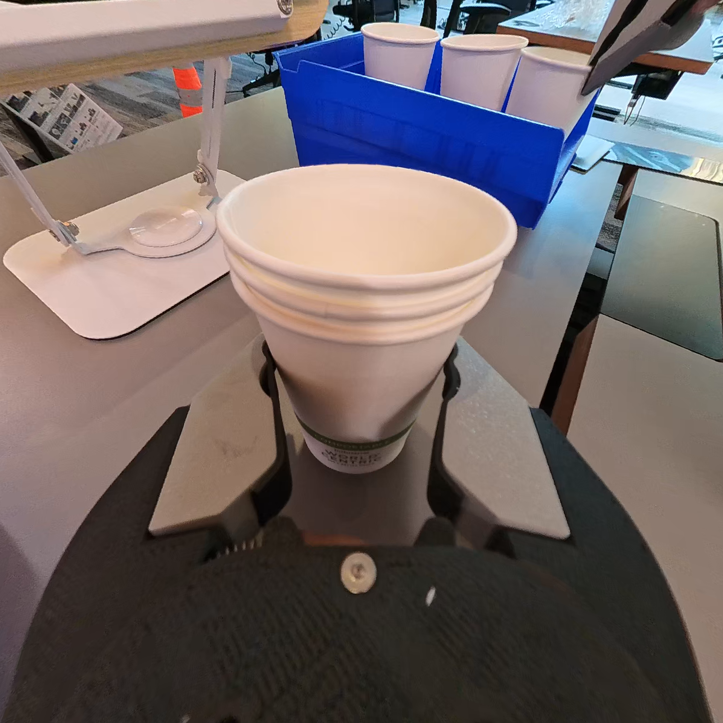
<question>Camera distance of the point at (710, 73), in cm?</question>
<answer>I'd say 365.4 centimetres.</answer>
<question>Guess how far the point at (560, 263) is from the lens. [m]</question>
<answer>It's 0.298 metres away.</answer>
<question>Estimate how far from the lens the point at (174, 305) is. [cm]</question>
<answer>Roughly 23.7 centimetres from the viewpoint.</answer>
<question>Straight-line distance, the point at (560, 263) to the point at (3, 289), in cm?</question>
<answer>They're about 48.5 centimetres apart.</answer>
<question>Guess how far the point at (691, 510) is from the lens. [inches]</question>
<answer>Depth: 6.8 inches.</answer>
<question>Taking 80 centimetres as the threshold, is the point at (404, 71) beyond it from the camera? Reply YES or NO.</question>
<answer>NO</answer>
